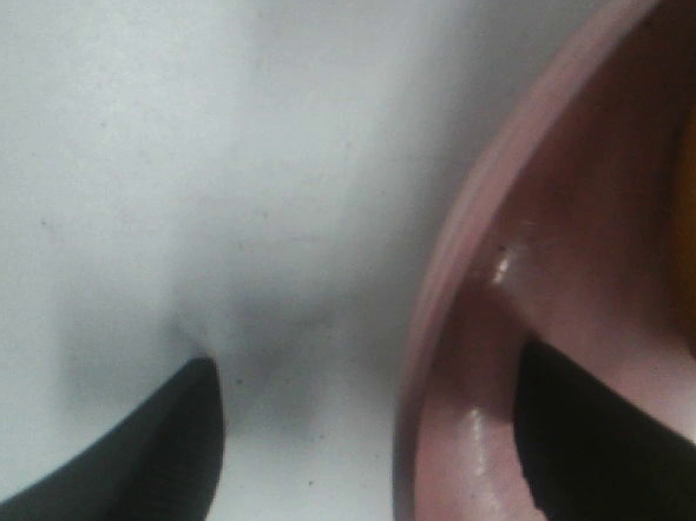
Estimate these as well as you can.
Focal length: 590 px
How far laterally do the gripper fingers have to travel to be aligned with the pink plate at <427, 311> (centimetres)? About 1.2 centimetres right.
